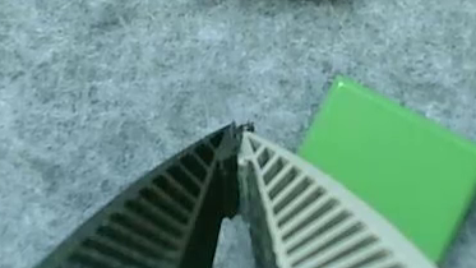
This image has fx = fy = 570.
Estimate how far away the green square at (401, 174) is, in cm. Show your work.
Real size ≈ 3.5 cm
Opposite edges: (309, 129), (467, 207)
Size in the image = √((467 - 309)² + (207 - 129)²) = 176 px
Depth = focal length × real size / size in the image = 570 × 3.5 / 176 = 11.3 cm
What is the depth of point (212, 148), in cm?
12.0
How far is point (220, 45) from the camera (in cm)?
13.6
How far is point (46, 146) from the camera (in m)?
0.14
